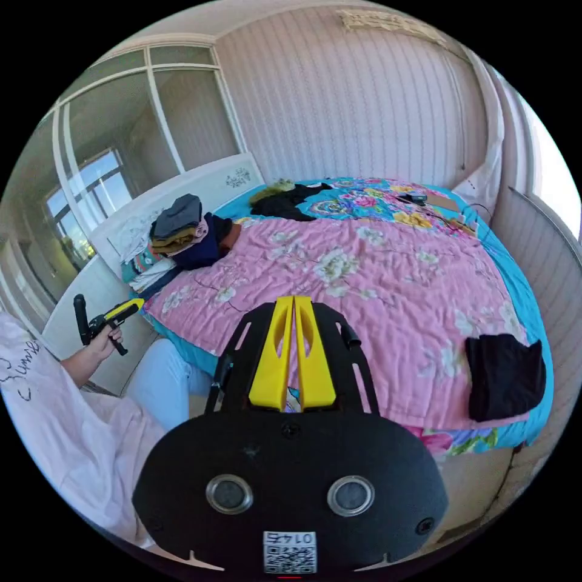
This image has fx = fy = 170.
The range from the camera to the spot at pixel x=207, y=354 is 17.1 inches.
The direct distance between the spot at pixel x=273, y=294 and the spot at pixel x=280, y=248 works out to 9.7 inches.
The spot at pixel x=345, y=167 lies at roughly 51.1 inches from the camera.
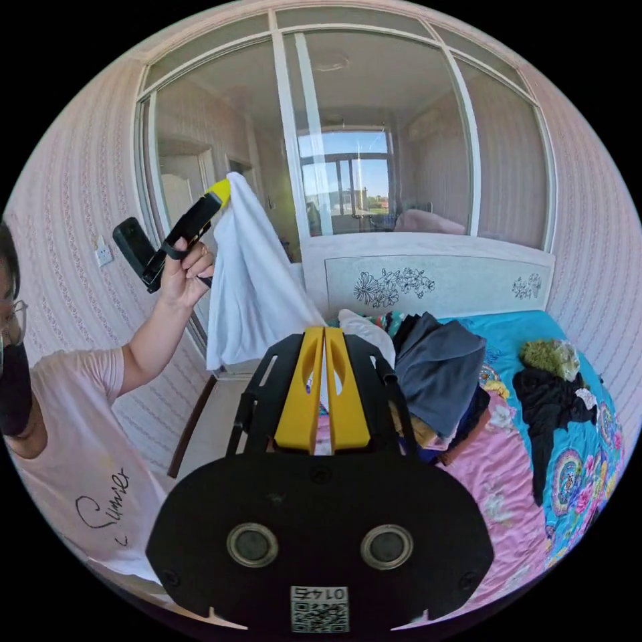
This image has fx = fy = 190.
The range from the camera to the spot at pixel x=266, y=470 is 1.7 inches.
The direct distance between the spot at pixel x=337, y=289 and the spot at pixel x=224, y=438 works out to 45.1 inches.
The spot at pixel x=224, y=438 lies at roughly 40.2 inches from the camera.
